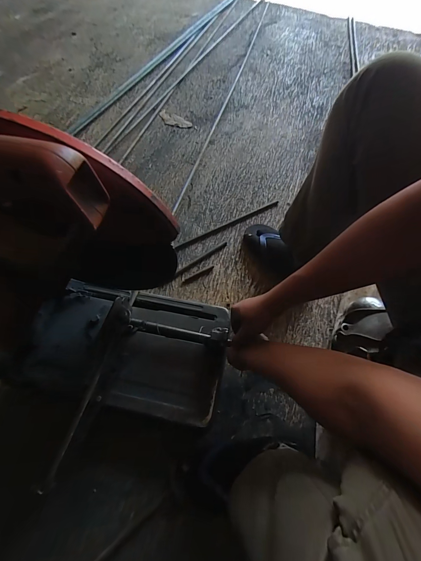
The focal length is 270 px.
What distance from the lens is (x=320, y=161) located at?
1.441 feet

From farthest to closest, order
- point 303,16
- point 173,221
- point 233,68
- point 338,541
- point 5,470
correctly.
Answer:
point 303,16
point 233,68
point 5,470
point 173,221
point 338,541

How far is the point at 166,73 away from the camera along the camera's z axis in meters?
1.247

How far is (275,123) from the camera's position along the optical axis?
1.071 metres

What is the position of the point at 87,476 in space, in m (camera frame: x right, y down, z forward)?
(-0.234, 0.372, 0.506)

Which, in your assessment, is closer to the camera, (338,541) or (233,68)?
(338,541)

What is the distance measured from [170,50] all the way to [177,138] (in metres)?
0.705

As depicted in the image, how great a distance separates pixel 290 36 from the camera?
1446mm

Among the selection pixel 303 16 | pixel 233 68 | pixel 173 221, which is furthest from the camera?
pixel 303 16

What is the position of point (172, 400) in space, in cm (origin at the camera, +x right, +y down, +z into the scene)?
(-7.6, 23.7, 52.9)

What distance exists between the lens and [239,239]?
799 mm

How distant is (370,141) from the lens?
40.5 centimetres

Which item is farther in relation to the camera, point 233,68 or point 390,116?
point 233,68

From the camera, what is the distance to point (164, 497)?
49.9cm

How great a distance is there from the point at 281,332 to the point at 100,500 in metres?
0.502

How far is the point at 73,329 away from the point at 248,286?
436mm

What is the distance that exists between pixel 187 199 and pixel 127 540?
32.31 inches

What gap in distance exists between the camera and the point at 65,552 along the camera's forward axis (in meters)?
0.460

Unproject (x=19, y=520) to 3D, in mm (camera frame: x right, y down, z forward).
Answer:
(-332, 417, 465)

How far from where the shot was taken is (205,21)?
1.512 meters

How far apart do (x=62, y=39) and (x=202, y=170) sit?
1299 millimetres

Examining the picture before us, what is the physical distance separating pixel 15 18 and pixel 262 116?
1.656 m

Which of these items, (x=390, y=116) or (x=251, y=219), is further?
(x=251, y=219)
